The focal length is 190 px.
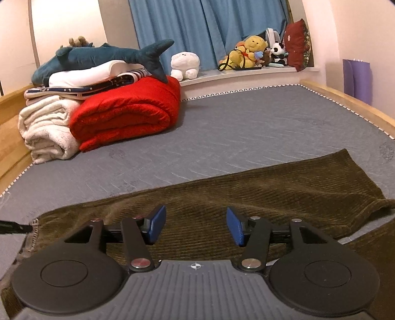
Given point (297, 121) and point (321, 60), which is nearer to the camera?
point (297, 121)

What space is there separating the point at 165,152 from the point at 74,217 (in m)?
0.378

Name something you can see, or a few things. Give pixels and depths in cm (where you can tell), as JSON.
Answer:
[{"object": "grey quilted mattress", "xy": [248, 128], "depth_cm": 68.2}, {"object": "walls", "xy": [360, 27]}]

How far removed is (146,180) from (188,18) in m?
1.792

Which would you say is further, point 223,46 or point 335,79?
point 223,46

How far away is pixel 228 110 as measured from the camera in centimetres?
92.0

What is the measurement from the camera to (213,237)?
30.4 cm

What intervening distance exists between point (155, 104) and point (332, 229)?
76.4cm

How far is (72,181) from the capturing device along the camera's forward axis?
639 mm

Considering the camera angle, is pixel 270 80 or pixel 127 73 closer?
pixel 127 73

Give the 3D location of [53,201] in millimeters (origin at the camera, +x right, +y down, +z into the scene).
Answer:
(-536, 150, 536)

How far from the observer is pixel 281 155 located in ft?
1.579

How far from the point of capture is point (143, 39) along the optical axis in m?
1.628

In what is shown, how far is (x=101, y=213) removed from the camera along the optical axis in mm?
414

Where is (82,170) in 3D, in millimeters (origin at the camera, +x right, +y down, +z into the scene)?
(-507, 42, 717)

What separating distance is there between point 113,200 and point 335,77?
1585 millimetres

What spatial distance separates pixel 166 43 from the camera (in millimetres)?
751

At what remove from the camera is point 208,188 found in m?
0.425
